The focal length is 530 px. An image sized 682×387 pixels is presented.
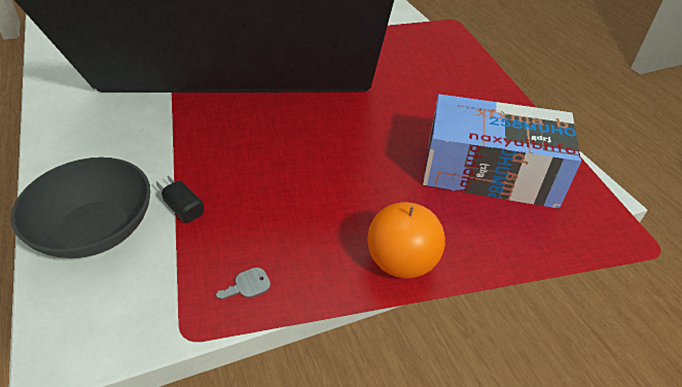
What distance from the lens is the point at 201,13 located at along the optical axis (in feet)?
1.586

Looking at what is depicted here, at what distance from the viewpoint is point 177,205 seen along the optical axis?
0.479 meters

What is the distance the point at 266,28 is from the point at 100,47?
18.0 cm

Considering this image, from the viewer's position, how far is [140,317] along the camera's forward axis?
417 mm

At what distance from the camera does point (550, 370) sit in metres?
1.325

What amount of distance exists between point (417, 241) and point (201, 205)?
0.202m

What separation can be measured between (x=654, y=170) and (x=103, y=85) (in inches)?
72.97

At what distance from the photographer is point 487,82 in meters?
0.682

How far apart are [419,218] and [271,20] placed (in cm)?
23.6

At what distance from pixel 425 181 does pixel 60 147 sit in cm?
39.1

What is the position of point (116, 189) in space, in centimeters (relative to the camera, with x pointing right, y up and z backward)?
(-21.6, 0.4, -50.1)

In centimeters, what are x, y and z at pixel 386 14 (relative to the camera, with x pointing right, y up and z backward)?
(4.2, 16.8, -49.6)

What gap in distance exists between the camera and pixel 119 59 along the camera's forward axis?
0.560 m

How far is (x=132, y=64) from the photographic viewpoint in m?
0.572

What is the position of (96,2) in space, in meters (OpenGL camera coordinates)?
(-0.219, 0.171, -0.460)

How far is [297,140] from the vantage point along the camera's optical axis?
584mm

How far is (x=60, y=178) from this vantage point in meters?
0.487

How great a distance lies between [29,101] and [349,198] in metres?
0.411
